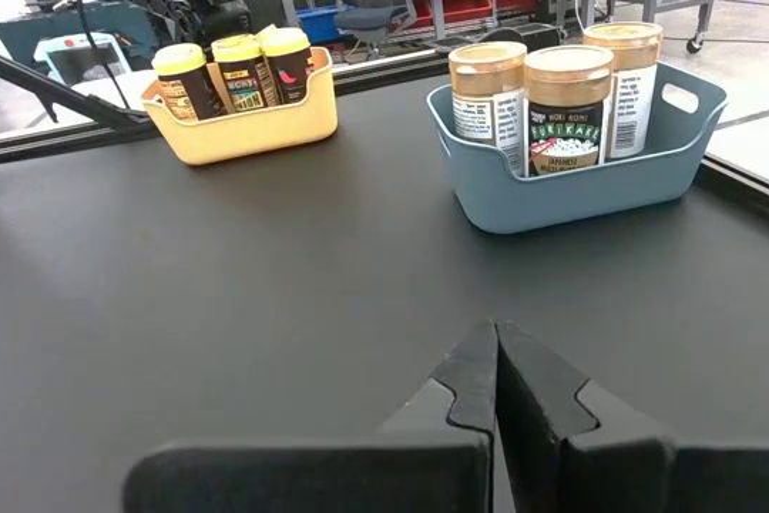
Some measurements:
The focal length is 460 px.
Question: Check the length of the spice jar at 567,70. No need to be exact.
Answer: Looks like 8 cm.

